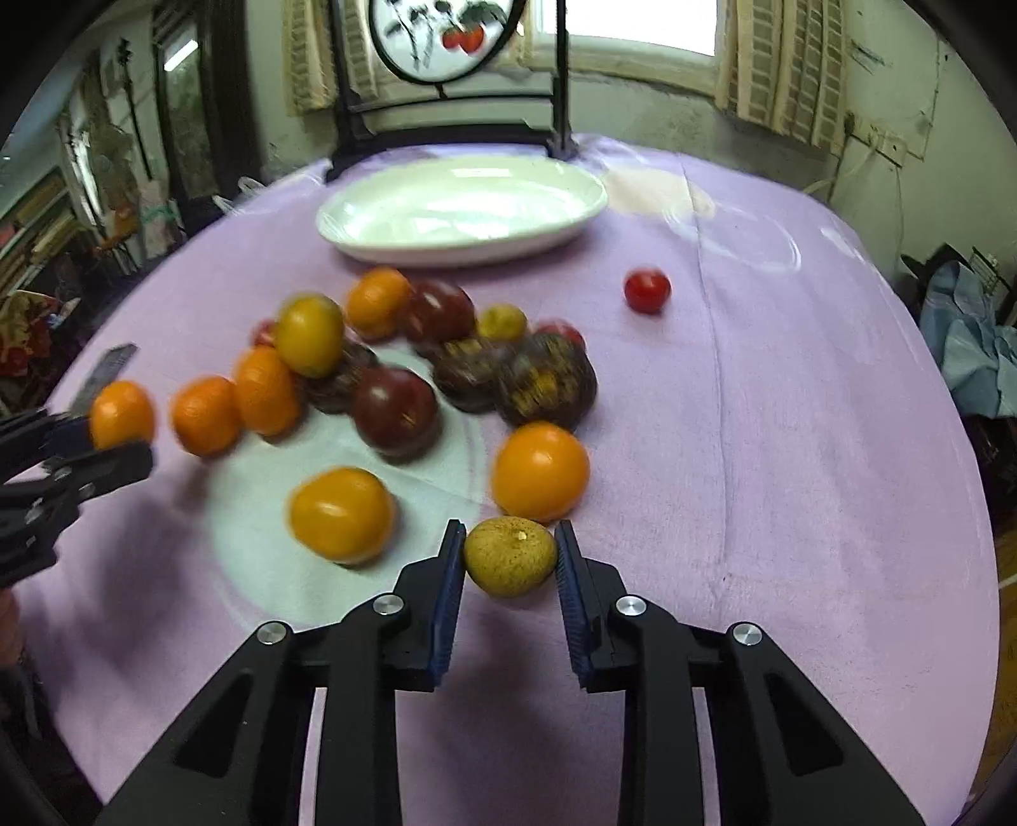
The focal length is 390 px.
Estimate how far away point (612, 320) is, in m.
0.226
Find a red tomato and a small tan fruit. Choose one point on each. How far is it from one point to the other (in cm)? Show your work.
Red tomato: at (648, 288), depth: about 21.7 cm
Small tan fruit: at (510, 555), depth: about 10.8 cm
Difference across the image: about 14.9 cm
Depth difference = 21.7 - 10.8 = 10.9 cm
Straight-line distance = sqrt(difference across the image^2 + depth difference^2) = sqrt(14.9^2 + 10.9^2) = 18.5 cm
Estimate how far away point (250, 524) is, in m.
0.150
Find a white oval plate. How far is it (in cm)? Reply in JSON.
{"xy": [464, 210], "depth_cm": 32.3}
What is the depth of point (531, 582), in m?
0.109
